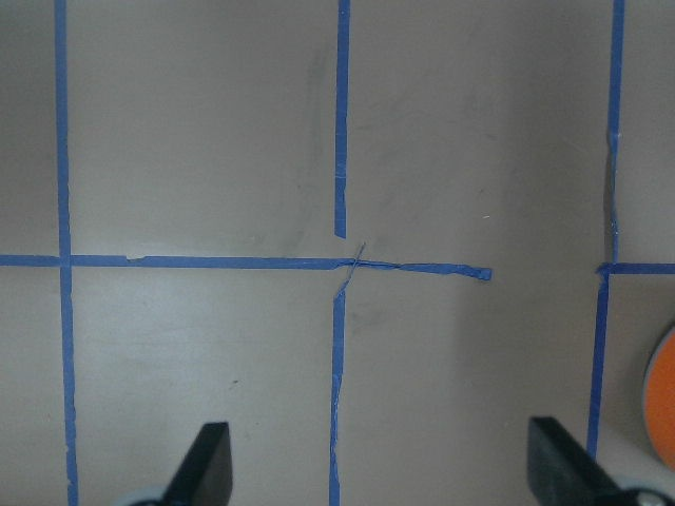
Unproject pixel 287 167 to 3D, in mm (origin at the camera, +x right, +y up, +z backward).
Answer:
(-45, 76, -424)

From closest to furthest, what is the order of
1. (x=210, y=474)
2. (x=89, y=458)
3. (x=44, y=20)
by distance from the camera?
(x=210, y=474) < (x=44, y=20) < (x=89, y=458)

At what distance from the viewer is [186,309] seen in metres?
0.434

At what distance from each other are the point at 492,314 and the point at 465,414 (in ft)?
0.309

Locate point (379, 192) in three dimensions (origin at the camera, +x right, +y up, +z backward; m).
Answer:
(0.035, 0.054, -0.426)

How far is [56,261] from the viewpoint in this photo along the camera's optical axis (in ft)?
1.411

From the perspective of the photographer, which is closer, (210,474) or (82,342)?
(210,474)

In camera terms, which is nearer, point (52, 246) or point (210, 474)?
point (210, 474)

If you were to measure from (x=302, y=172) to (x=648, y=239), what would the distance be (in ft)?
1.014

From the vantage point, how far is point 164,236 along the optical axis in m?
0.429

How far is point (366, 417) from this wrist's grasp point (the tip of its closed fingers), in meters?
0.295

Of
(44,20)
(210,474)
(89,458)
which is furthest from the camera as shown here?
(89,458)

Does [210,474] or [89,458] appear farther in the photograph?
[89,458]

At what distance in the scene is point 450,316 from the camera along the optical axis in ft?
1.426

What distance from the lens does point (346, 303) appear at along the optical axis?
1.423 feet

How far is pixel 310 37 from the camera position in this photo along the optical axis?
41.6 cm

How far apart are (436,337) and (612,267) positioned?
0.167 metres

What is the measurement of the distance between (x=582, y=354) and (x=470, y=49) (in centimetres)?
28.6

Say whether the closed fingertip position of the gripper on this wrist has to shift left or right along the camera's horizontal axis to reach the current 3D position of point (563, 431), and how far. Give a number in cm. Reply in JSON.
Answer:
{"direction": "right", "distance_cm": 4.9}

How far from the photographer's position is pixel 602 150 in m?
0.423

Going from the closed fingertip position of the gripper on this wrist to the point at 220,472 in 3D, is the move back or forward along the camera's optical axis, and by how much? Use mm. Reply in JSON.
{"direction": "back", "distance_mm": 26}

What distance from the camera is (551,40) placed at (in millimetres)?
415

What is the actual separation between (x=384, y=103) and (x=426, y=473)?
0.333m

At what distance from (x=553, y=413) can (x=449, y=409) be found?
94 millimetres

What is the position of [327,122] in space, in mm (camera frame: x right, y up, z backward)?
(-10, 114, -421)

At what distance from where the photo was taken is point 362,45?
41.6 cm

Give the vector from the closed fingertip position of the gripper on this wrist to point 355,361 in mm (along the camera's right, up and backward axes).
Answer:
(3, -37, -277)
